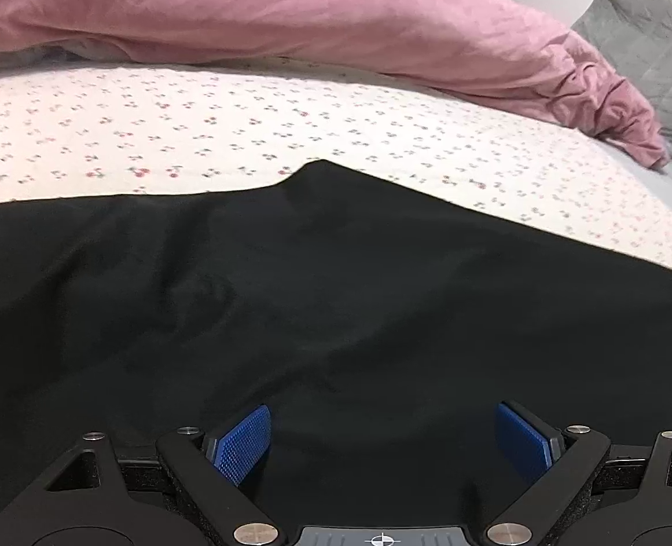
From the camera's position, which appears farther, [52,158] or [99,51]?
[99,51]

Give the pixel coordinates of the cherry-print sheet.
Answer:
[164, 135]

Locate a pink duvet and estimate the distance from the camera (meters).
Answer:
(210, 7), 0.475 meters

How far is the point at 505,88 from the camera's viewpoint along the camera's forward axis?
2.334 feet

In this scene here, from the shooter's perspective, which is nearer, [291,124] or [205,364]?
[205,364]

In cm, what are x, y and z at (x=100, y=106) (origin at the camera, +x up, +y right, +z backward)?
(17.5, -25.1, -38.0)

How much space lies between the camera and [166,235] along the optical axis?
22.9cm

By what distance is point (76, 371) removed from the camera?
14.8 centimetres

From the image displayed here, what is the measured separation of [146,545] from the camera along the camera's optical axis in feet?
0.17

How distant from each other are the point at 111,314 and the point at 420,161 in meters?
0.33

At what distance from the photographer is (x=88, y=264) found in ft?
0.63

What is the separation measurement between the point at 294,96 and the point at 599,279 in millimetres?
390

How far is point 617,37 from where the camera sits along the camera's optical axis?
3.909ft

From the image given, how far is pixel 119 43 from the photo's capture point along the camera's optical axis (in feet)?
1.59

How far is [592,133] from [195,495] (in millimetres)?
1033

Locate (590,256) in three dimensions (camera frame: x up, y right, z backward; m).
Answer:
(0.017, 0.222, -0.332)

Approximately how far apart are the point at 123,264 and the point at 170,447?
0.14 metres

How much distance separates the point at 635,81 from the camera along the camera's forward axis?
1.12m

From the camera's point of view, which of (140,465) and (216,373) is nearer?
(140,465)
